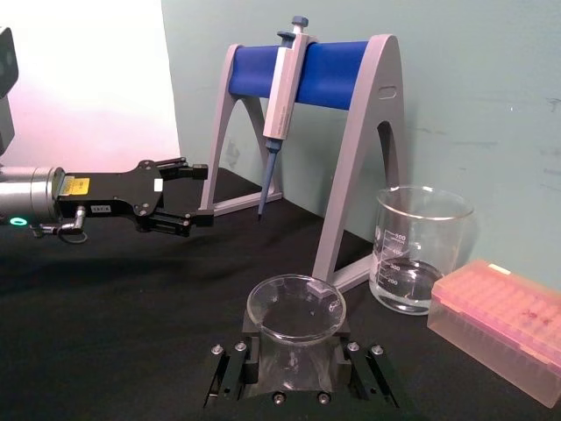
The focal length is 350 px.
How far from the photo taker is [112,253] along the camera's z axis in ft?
1.570

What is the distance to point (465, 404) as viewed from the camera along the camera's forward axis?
27.1 cm

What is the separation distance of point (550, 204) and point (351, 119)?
7.93 inches

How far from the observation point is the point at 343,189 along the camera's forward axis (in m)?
0.352

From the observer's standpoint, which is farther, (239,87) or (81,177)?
(239,87)

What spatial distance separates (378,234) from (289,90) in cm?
19.0

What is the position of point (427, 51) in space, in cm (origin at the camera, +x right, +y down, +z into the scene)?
(16.4, -17.6, 37.8)

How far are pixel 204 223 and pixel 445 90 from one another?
0.967 feet

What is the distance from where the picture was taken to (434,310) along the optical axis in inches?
13.30

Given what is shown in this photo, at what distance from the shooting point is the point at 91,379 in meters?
0.292

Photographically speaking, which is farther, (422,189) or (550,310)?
(422,189)

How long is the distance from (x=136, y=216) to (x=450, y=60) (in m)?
0.360

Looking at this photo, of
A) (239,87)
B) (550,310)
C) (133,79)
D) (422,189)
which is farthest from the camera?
(133,79)

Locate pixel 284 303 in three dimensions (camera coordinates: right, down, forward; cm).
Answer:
(0.3, 4.4, 16.5)

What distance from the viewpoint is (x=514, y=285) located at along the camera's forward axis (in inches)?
12.82

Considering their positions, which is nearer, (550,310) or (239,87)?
(550,310)

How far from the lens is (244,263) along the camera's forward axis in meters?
0.460

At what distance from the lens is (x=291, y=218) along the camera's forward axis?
0.592 m

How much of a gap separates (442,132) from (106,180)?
0.368 metres

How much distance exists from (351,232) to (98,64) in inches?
31.74

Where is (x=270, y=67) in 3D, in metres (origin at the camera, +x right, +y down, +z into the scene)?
(-0.010, -0.187, 0.450)

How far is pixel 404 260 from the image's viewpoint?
1.135ft

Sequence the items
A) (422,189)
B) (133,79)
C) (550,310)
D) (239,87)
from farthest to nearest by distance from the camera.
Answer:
(133,79) > (239,87) > (422,189) > (550,310)
